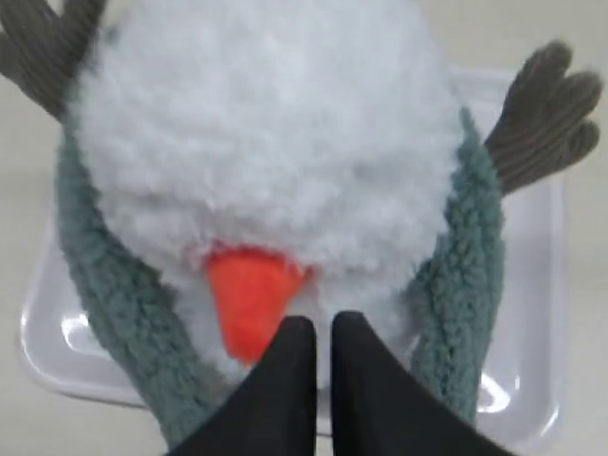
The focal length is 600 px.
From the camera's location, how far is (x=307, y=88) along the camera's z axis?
0.146m

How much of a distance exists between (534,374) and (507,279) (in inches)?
1.92

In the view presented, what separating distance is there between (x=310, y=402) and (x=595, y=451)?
24.9 cm

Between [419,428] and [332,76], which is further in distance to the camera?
[332,76]

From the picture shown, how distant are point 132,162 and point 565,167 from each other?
165 millimetres

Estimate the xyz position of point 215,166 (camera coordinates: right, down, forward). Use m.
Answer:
(-0.022, -0.015, 0.148)

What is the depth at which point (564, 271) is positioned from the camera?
1.047 ft

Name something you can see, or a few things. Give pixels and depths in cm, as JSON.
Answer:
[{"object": "scarf", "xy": [119, 293], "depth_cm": 19.6}, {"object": "snowman", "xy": [277, 133], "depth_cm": 14.6}, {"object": "tray", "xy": [532, 366], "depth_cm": 30.3}]

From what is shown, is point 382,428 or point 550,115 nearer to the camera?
point 382,428

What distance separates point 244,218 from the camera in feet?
0.499

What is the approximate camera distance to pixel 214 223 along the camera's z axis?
156 millimetres

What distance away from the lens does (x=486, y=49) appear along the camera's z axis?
0.364 metres

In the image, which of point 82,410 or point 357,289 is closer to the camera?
point 357,289

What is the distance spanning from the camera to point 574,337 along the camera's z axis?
0.308 metres

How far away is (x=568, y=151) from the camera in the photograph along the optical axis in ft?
0.748

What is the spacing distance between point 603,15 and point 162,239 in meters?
0.331

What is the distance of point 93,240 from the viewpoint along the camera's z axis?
0.194 meters

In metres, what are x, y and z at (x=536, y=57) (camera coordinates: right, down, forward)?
(0.077, -0.056, 0.200)
